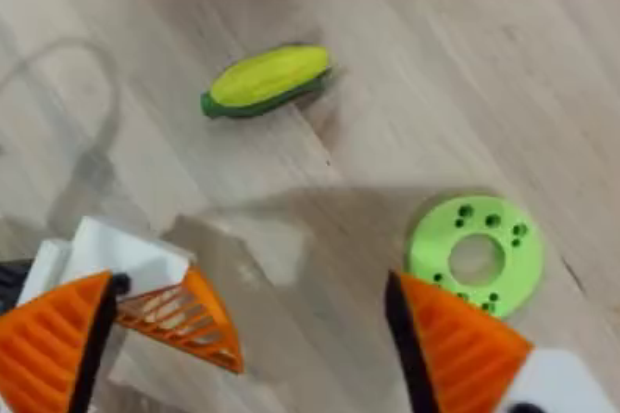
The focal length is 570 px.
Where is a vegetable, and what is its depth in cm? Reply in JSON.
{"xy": [270, 79], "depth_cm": 39.0}
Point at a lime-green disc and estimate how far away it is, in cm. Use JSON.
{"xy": [473, 255], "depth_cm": 41.3}
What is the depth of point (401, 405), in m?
0.430
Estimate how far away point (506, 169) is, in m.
0.408
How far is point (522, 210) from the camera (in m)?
0.409
